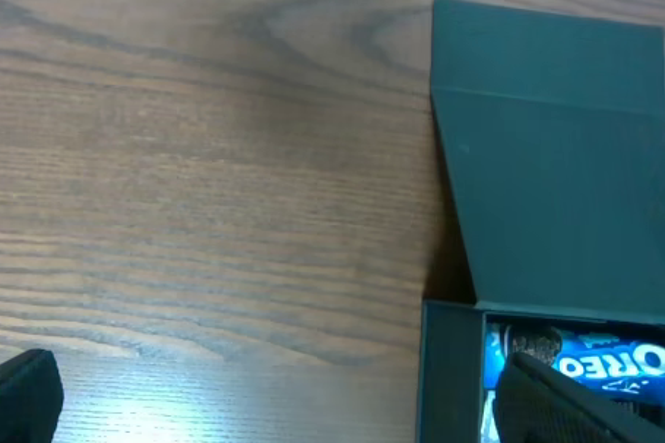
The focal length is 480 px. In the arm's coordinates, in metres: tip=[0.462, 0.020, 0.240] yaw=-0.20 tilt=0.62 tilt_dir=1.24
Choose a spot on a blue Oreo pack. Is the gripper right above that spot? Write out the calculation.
Blue Oreo pack: at (636, 370)
Where the gripper would land: (239, 310)
Error right in the picture ~ 0.260 m
Error up in the picture ~ -0.035 m
Picture right, in the arm's axes = (cos(yaw), sin(yaw)) = (cos(-0.20), sin(-0.20)) = (0.980, -0.199)
Picture up, in the arm's axes = (-sin(yaw), cos(yaw)) = (0.199, 0.980)
Move = error right * picture right + error up * picture up = 0.260 * (0.980, -0.199) + (-0.035) * (0.199, 0.980) = (0.248, -0.086) m
Target = tip + move = (0.462, 0.020) + (0.248, -0.086) = (0.710, -0.066) m
Length of the move = sqrt(0.248**2 + (-0.086)**2) = 0.262 m
Lined up (within 0.02 m)? 0.262 >= 0.02, so no
